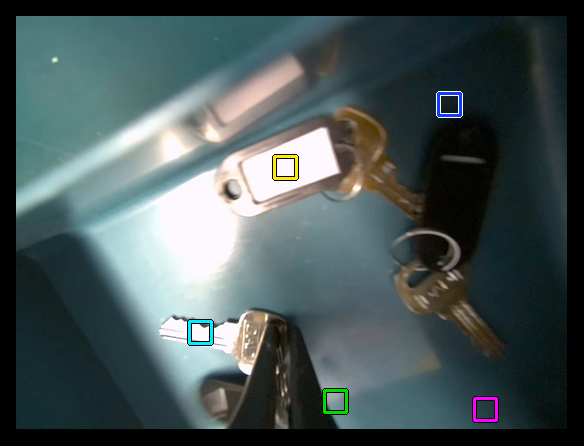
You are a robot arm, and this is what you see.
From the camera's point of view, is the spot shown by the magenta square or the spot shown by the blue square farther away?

spot shown by the magenta square

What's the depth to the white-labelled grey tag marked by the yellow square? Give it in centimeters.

7.9

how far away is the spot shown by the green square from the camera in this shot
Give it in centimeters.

10.6

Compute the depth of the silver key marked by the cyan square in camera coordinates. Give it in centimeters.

9.5

